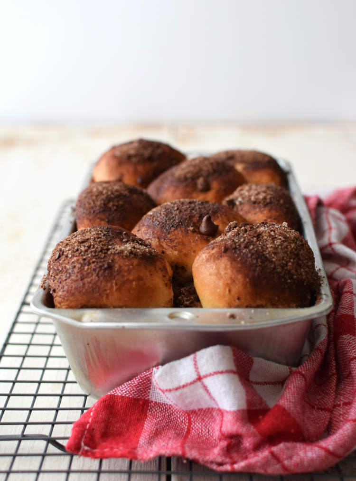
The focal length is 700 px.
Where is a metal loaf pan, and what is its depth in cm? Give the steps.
Position in the image: (177, 328)
Edges: (64, 349), (329, 297)
Size in pixels = sqrt((329 - 64)**2 + (349 - 297)**2) = 270 px
Physical size ~ 11.4 cm
Depth = focal length * physical size / size in pixels = 700 * 11.4 / 270 = 29.6 cm
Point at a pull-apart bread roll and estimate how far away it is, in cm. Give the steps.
Position in the image: (257, 268)
Edges: (192, 270), (314, 267)
Size in pixels = sqrt((314 - 192)**2 + (270 - 267)**2) = 122 px
Physical size ~ 5.3 cm
Depth = focal length * physical size / size in pixels = 700 * 5.3 / 122 = 30.4 cm
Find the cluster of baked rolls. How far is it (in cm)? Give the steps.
Position in the image: (183, 233)
Edges: (57, 245), (299, 233)
Size in pixels = sqrt((299 - 57)**2 + (245 - 233)**2) = 242 px
Physical size ~ 11.6 cm
Depth = focal length * physical size / size in pixels = 700 * 11.6 / 242 = 33.6 cm
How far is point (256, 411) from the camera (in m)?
0.287
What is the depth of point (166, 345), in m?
0.296
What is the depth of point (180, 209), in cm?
34.9
